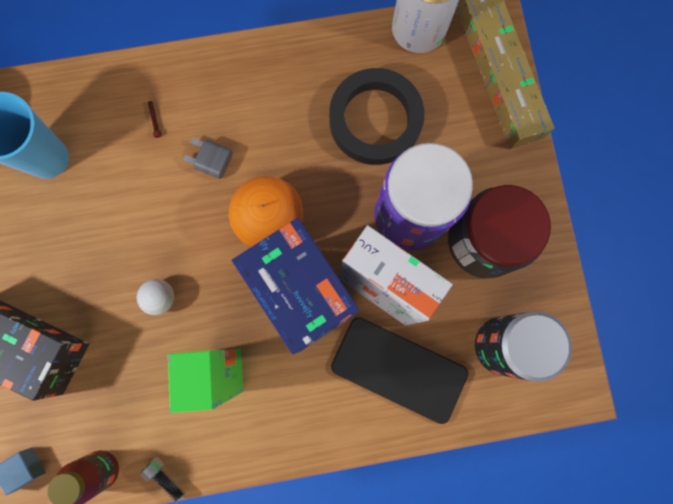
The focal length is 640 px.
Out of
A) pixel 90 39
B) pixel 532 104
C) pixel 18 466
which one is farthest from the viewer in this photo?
pixel 90 39

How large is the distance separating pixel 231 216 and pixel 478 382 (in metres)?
0.33

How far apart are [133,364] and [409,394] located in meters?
0.31

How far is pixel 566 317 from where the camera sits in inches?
28.66

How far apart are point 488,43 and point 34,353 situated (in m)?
0.59

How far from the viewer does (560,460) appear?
154.3cm

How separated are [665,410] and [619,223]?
473mm

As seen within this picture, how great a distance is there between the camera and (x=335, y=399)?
2.331 feet

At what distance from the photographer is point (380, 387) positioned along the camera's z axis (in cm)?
70.5

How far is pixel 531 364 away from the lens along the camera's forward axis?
1.964ft

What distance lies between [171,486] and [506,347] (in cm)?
37.9

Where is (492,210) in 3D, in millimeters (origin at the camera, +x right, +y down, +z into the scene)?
(157, -42, 640)

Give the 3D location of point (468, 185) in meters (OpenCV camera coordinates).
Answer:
(0.123, -0.062, 0.594)

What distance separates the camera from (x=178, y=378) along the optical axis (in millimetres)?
521

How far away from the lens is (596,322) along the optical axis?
159.3 cm

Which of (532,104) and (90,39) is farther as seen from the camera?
(90,39)

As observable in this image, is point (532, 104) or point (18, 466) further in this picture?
point (532, 104)

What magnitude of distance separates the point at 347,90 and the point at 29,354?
44.3 cm

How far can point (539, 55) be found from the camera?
5.548ft

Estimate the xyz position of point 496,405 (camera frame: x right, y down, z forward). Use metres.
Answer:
(0.179, 0.172, 0.712)

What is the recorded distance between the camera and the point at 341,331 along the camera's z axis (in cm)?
72.1

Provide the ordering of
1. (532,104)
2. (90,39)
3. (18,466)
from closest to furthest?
(18,466), (532,104), (90,39)

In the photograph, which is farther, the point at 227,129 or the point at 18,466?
the point at 227,129
